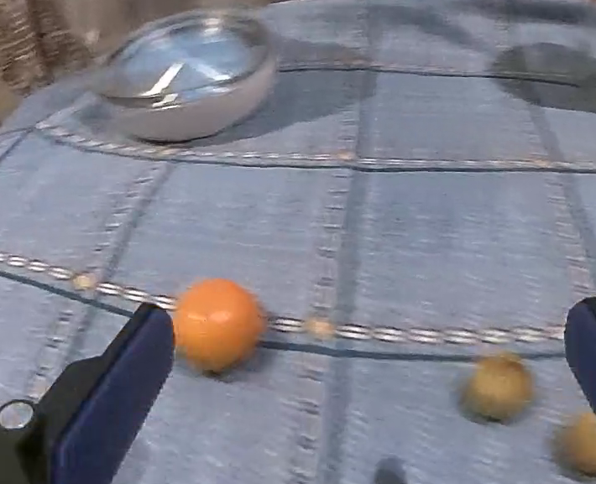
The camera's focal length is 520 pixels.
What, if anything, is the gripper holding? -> The gripper isn't holding anything.
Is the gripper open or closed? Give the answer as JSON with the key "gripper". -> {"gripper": "open"}
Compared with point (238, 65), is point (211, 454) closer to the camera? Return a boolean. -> true
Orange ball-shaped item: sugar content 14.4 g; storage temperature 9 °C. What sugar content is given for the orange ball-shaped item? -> 14.4 g
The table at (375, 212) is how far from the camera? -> 28 cm
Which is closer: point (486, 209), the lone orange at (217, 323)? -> the lone orange at (217, 323)
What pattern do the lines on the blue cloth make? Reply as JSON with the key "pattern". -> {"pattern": "grid"}
